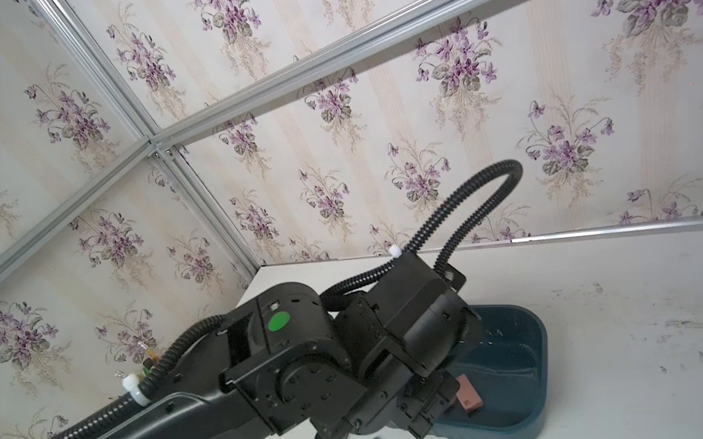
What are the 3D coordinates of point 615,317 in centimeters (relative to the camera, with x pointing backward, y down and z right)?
(-50.4, 12.1, 34.2)

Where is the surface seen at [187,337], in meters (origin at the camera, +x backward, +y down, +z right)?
(-0.253, 0.076, -0.114)

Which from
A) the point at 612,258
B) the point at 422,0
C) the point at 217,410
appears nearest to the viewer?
the point at 217,410

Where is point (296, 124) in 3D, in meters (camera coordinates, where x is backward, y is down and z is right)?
(-0.746, -0.167, -0.107)

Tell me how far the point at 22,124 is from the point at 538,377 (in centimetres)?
90.7

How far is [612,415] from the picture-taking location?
0.42m

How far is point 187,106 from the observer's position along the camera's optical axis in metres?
0.79

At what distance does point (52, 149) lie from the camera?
69.7cm

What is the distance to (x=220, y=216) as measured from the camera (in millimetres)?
961

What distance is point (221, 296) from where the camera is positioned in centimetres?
97.4

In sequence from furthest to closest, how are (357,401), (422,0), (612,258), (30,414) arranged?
(30,414) → (612,258) → (422,0) → (357,401)

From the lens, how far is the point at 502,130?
62.4 cm

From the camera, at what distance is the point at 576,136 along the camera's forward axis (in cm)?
59.1

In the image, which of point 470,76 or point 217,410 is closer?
point 217,410

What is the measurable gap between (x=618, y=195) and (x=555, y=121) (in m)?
0.15

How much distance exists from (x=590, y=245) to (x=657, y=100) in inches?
7.89

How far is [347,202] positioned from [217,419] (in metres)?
0.62

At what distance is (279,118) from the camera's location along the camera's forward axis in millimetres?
752

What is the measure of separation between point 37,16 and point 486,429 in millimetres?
962

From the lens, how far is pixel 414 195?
0.74 meters

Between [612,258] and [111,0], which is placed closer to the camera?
[612,258]

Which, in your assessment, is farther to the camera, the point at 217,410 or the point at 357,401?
the point at 357,401

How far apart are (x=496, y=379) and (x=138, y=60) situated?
2.714 feet
